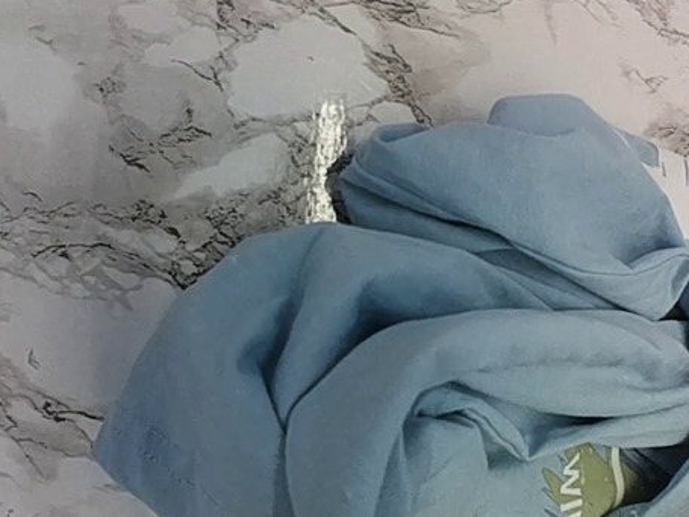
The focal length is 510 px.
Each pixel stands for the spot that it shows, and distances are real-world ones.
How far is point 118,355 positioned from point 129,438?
3.7 centimetres

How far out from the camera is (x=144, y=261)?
0.167 metres

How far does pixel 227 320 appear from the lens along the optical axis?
134 mm

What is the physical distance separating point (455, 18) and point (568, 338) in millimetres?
134

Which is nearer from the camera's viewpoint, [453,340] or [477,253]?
[453,340]

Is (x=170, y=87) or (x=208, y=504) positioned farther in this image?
(x=170, y=87)

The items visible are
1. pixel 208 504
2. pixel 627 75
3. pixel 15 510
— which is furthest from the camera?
pixel 627 75

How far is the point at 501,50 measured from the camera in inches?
7.74

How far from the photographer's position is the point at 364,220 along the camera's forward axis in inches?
6.79

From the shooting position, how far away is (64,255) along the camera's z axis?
0.526 ft

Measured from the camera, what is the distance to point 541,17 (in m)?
0.201

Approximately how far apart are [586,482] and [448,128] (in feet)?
0.461

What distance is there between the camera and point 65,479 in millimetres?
160

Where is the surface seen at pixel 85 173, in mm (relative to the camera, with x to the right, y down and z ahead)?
(-90, -30, 161)

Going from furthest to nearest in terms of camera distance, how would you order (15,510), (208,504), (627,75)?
(627,75) > (15,510) > (208,504)

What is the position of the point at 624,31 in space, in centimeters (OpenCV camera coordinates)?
(14.0, -11.5, 21.4)

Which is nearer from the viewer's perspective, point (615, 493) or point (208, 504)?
point (208, 504)

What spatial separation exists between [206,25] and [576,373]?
6.85 inches

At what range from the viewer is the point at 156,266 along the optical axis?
0.168m

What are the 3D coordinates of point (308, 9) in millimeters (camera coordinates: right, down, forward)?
(-14, -94, 178)

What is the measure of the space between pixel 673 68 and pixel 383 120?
173mm

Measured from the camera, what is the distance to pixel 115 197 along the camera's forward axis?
16.4cm

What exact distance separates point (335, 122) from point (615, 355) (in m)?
0.127
